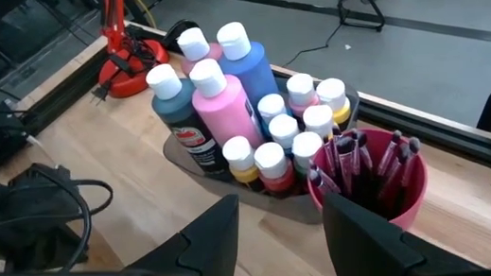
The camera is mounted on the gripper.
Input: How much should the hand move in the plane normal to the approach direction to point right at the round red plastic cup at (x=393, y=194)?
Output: right by 9.4 centimetres, then down by 5.8 centimetres
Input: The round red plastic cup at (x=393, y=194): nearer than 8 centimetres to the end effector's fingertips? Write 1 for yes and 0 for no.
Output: 0
